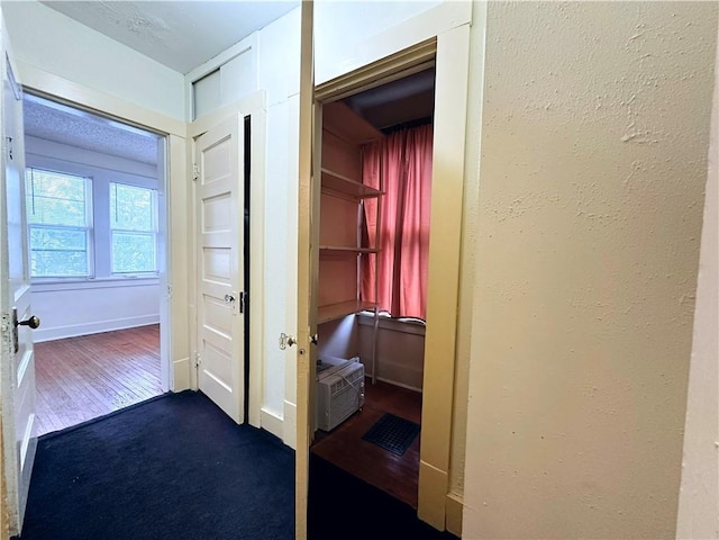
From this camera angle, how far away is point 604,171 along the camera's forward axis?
0.46 meters

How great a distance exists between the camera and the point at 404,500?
147 centimetres

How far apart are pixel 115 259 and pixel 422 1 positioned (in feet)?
17.5

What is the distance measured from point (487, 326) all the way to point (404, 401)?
2.16 meters

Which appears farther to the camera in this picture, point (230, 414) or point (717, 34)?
point (230, 414)

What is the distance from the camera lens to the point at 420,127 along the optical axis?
2518mm

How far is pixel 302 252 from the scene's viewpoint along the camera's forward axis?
1.05 metres

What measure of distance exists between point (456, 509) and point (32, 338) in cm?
245

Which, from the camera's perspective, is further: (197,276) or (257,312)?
(197,276)

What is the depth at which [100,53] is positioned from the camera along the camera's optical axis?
1.97m

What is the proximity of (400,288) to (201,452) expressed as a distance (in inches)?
73.7

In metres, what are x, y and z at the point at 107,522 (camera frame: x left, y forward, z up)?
(1.11, 1.30, -1.11)

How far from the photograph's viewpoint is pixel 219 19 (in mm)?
1807

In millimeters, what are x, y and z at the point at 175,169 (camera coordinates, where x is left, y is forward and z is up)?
(1441, 2314, 789)

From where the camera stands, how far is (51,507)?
1.36 meters

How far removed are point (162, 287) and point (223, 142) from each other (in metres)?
1.27

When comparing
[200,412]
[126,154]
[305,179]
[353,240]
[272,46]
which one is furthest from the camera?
[126,154]

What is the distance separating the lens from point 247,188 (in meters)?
2.02

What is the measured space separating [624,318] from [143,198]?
602 cm

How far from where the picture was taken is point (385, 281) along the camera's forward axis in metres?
2.77

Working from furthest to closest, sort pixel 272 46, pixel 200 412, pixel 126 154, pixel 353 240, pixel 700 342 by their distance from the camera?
pixel 126 154
pixel 353 240
pixel 200 412
pixel 272 46
pixel 700 342

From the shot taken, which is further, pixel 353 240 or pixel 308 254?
pixel 353 240

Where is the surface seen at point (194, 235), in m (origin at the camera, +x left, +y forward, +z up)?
(1.32, 2.38, 0.28)
